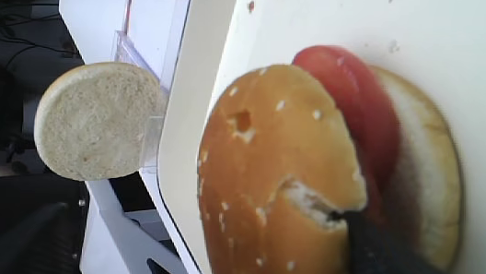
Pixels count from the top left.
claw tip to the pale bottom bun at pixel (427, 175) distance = 0.070 metres
